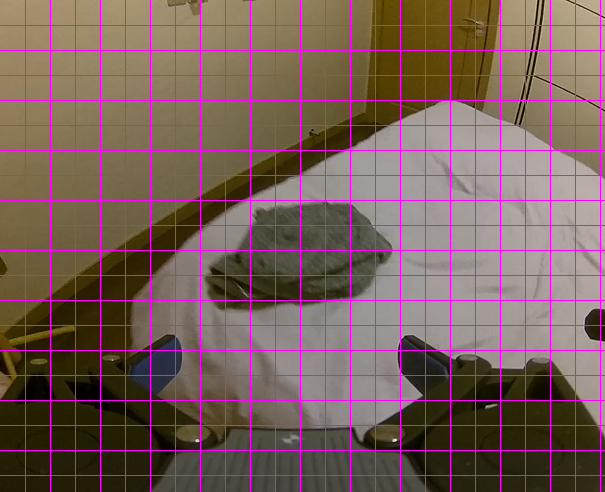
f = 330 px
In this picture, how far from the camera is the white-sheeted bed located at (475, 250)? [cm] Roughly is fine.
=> 58
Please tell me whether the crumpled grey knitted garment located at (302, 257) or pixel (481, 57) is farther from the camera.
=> pixel (481, 57)
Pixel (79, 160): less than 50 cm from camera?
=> No
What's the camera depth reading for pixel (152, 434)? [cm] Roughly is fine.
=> 6
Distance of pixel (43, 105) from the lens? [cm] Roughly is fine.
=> 79
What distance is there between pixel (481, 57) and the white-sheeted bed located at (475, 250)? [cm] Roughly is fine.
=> 194
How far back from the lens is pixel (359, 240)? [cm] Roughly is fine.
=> 51
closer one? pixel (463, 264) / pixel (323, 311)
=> pixel (323, 311)
